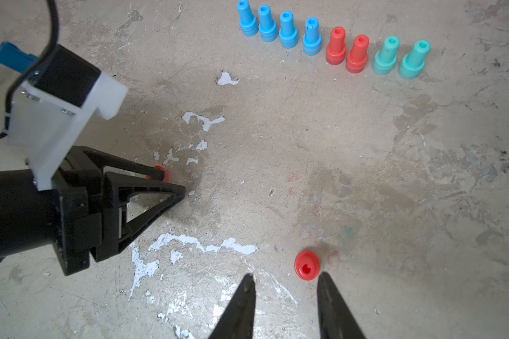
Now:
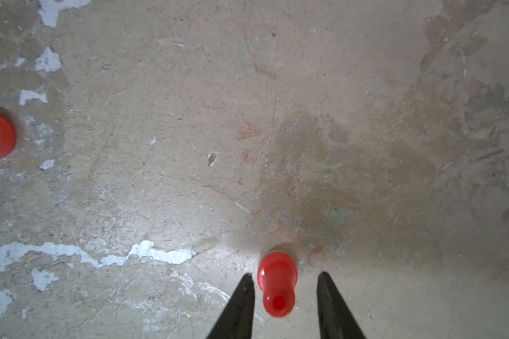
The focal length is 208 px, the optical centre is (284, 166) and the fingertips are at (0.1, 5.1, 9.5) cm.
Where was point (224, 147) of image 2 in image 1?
[278, 186]
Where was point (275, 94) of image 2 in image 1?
[307, 158]
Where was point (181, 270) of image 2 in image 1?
[248, 259]
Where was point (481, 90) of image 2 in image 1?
[438, 154]
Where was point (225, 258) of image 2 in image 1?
[275, 253]
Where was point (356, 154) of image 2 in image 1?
[357, 191]
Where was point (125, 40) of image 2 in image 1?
[236, 135]
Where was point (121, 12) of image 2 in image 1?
[236, 123]
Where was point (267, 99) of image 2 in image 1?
[303, 160]
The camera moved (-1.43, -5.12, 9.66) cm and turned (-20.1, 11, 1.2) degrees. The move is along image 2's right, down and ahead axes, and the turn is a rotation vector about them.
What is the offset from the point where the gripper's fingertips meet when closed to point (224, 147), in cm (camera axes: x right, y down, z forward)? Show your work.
Same point in image 1: (278, 186)
Lens distortion: small, but non-square pixels can throw off triangulation
Estimated depth ≈ 13.7 cm
Right of the camera = (x - centre x) · depth / focal length = (224 - 284) · 13.7 / 208 = -4.0 cm
Down from the camera = (y - centre y) · depth / focal length = (147 - 166) · 13.7 / 208 = -1.3 cm
From the fingertips = (right, down, depth) - fingertips = (-4.0, -1.3, 13.7) - (0.1, 5.1, 9.5) = (-4.1, -6.4, 4.2) cm
Is that point where the fingertips would close? no
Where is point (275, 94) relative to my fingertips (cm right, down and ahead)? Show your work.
Same point in image 1: (307, 158)
Lens distortion: small, but non-square pixels can throw off triangulation
Estimated depth ≈ 13.8 cm
Right of the camera ≈ -0.6 cm
Down from the camera ≈ -4.5 cm
From the fingertips = (right, down, depth) - fingertips = (-0.6, -4.5, 13.8) - (0.1, 5.1, 9.5) = (-0.7, -9.6, 4.3) cm
Is that point where the fingertips would close? no
